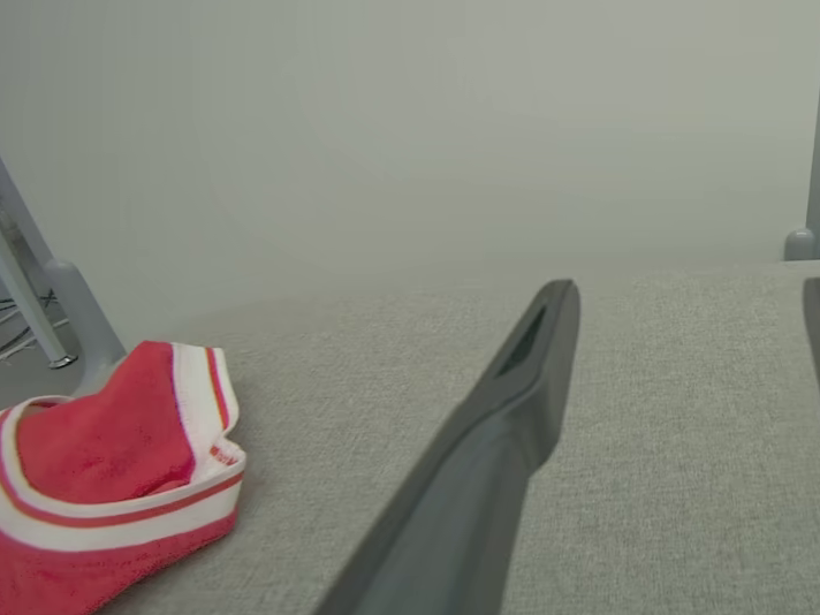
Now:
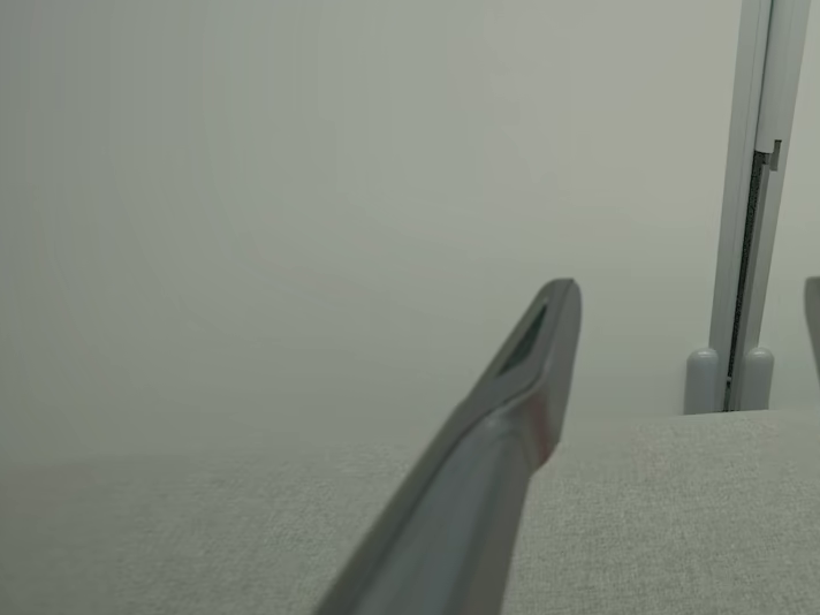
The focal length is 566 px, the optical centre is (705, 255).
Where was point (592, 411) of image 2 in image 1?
[700, 285]
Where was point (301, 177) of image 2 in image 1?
[450, 72]
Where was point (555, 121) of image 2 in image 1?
[665, 9]
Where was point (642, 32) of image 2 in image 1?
out of view
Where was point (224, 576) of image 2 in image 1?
[460, 336]
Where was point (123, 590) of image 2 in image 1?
[390, 344]
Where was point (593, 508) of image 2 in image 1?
[729, 303]
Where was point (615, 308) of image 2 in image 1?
[720, 188]
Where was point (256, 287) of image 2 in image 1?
[418, 172]
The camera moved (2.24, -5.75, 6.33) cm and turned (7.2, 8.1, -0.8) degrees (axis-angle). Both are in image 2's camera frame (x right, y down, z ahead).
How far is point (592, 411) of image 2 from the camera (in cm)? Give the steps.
In image 1: (700, 285)
Lens distortion: small
Corrected for the turn = (700, 285) rotated by (-7.2, -8.1, 0.8) degrees = (618, 357)
Shift in y = 357 - 411 = -54 px
Pixels from centre = 357 - 255 = 102 px
Depth = (focal length * move down - pixels from centre * move ahead) / shift = (566 * (-5.75) - 102 * 6.33) / (-54) = (-3254.5 - 645.66) / (-54) = -3900.16 / (-54) = 72.2 cm
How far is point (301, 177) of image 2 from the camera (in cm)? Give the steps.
In image 1: (450, 72)
Lens distortion: too large to triangulate
Estimated depth ≈ 54.3 cm
